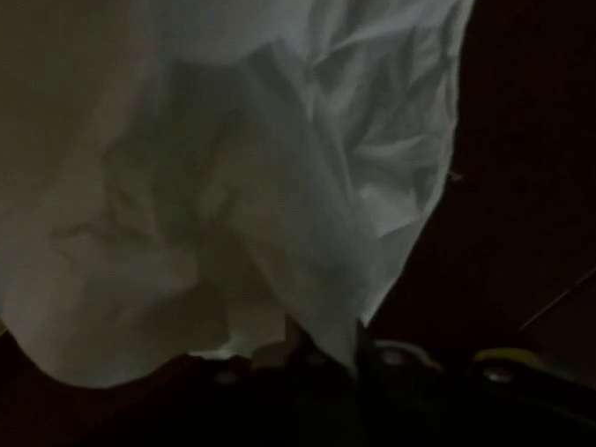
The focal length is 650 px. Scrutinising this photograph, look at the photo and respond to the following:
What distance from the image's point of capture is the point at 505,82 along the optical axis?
265mm

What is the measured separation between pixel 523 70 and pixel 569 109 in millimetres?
28

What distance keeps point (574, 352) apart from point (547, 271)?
0.05m

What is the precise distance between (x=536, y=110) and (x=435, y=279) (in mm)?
80

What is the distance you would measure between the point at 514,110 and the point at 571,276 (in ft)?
0.29

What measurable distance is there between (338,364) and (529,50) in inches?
7.03

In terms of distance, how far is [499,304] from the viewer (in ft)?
1.02

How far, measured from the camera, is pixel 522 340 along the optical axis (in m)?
0.32

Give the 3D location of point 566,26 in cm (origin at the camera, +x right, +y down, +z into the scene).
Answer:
(9.8, -7.3, 26.1)

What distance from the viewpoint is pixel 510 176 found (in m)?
0.28

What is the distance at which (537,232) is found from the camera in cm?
29.8

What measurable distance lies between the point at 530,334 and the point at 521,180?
0.08m

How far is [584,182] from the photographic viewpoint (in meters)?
0.29

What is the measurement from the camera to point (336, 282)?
0.488ft

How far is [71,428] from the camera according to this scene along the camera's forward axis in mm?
287

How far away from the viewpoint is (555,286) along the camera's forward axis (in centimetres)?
31.3

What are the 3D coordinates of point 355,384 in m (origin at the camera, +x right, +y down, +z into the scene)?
(0.011, 0.033, 0.133)

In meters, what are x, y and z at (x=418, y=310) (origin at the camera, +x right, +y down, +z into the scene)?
(0.053, 0.040, 0.303)
